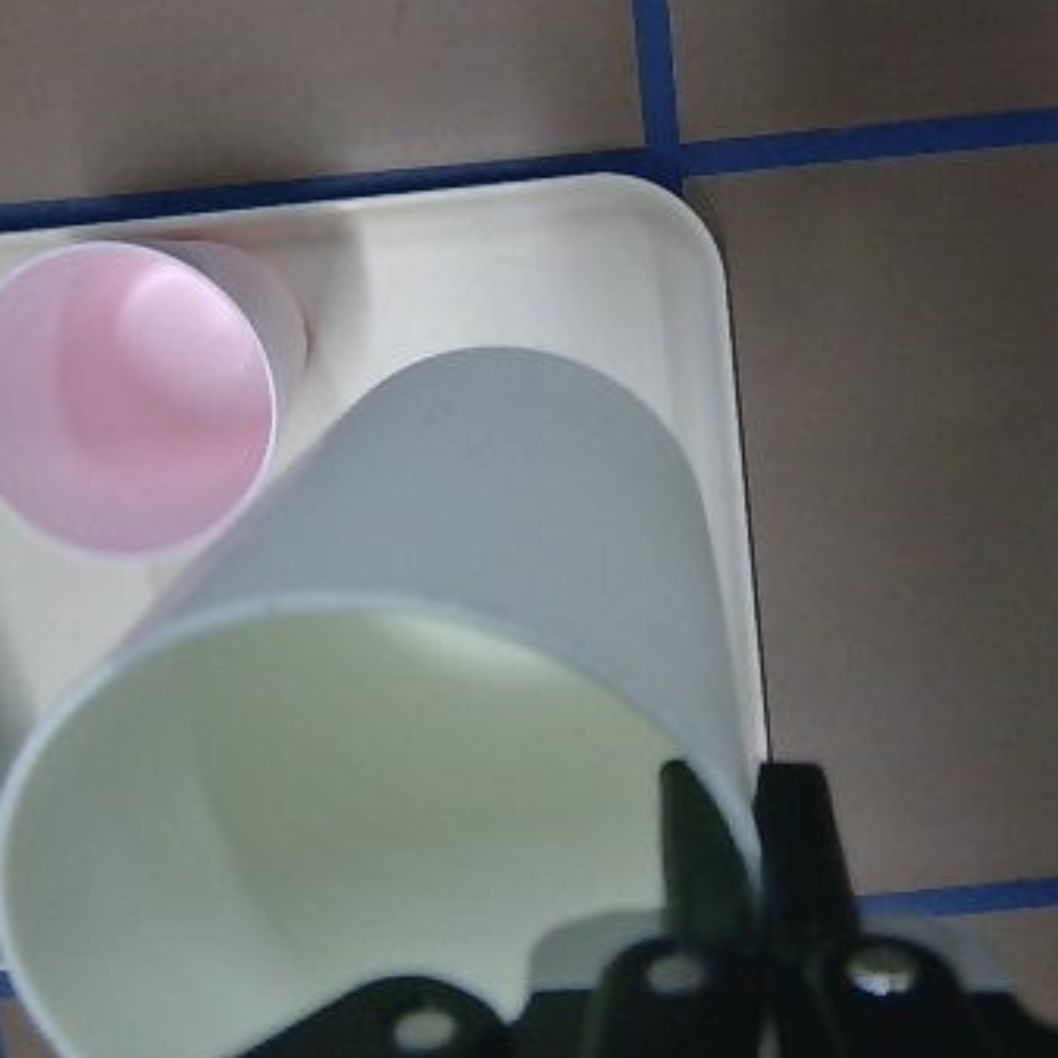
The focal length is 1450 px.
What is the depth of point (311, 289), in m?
0.438
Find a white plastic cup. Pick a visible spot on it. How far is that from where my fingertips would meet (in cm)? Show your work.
Where the fingertips would meet: at (761, 845), depth ≈ 16.0 cm
White plastic cup: at (380, 740), depth ≈ 19.8 cm
Ahead = object depth - fingertip depth = 19.8 - 16.0 = 3.8 cm
Right of the fingertips ≈ -4.9 cm
Down from the fingertips ≈ -0.1 cm
Straight-line distance = √(ahead² + right² + down²) = √(3.8² + (-4.9)² + (-0.1)²) = 6.2 cm
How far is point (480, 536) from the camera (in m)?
0.142
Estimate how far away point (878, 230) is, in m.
0.441
